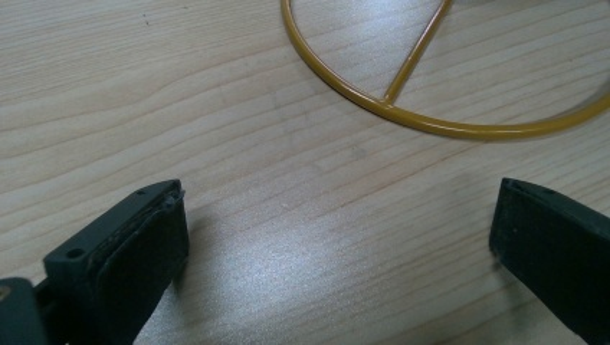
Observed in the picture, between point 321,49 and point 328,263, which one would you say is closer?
point 328,263

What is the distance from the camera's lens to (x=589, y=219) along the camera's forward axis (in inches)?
2.64

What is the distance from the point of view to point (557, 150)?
0.128 m

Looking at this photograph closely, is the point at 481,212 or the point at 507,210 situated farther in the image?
the point at 481,212

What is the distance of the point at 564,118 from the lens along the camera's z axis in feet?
0.435

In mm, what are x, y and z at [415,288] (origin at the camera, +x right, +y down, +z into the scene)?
(38, 40, 108)

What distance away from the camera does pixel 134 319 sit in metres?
0.068

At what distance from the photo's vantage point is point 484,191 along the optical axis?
0.122 m

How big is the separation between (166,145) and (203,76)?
41mm

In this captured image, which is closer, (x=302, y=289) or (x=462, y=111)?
(x=302, y=289)

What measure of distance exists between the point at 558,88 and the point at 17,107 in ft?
0.831

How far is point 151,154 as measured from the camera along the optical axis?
0.441 feet

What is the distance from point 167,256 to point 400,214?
0.270 ft

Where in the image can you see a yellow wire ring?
(432,122)

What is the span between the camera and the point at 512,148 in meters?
0.131

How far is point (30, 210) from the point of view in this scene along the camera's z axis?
0.125 m

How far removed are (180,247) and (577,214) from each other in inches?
3.86

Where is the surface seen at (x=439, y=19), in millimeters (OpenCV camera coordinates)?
(71, -82, 165)
